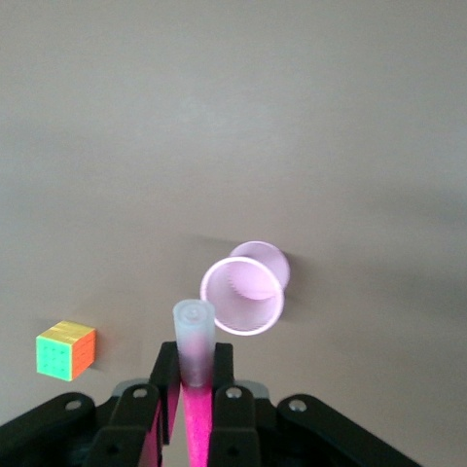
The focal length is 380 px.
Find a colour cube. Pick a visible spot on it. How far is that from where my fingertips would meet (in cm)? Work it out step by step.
Where the fingertips would meet: at (196, 380), depth ≈ 16.4 cm
Colour cube: at (65, 350), depth ≈ 53.5 cm
Forward = object depth - fingertip depth = 53.5 - 16.4 = 37.1 cm
Right of the fingertips ≈ -20.9 cm
Down from the fingertips ≈ 9.9 cm
Total distance = √(forward² + right² + down²) = √(37.1² + (-20.9)² + 9.9²) = 43.7 cm
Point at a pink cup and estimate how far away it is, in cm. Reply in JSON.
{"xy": [243, 291], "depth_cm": 50.1}
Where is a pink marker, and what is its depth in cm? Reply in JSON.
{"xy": [196, 343], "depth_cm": 14.3}
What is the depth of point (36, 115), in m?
0.539
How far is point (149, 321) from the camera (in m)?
0.557
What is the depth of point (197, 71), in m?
0.464
